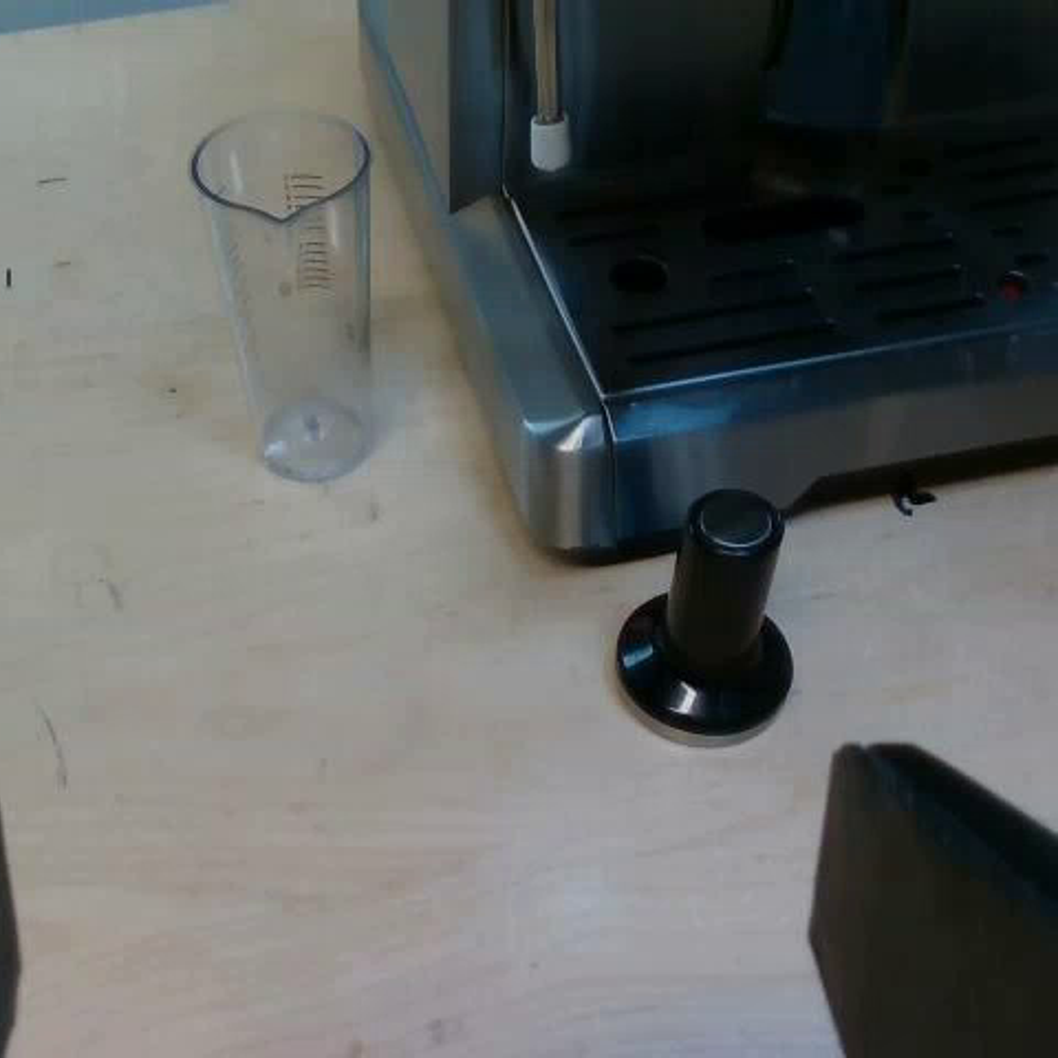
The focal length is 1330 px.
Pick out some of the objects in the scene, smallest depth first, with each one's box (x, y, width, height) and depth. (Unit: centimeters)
1. black coffee tamper: [617, 489, 177, 256], 37.2 cm
2. clear plastic measuring cup: [192, 112, 183, 369], 41.5 cm
3. silver espresso machine: [361, 0, 697, 560], 43.4 cm

